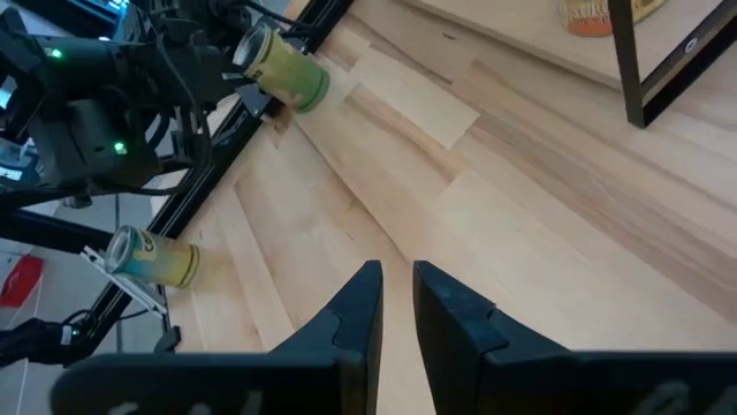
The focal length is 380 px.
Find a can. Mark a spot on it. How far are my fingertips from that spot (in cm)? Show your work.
Where the fingertips would meet: pixel (400, 274), depth ~ 10.9 cm
Can: pixel (144, 255), depth ~ 48.8 cm
Ahead = object depth - fingertip depth = 48.8 - 10.9 = 37.9 cm
Right of the fingertips ~ -29.8 cm
Down from the fingertips ~ 4.0 cm
Straight-line distance = sqrt(ahead**2 + right**2 + down**2) = sqrt(37.9**2 + (-29.8)**2 + 4.0**2) = 48.4 cm
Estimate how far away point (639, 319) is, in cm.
21.4
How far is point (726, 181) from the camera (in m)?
0.212
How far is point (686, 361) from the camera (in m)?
0.035
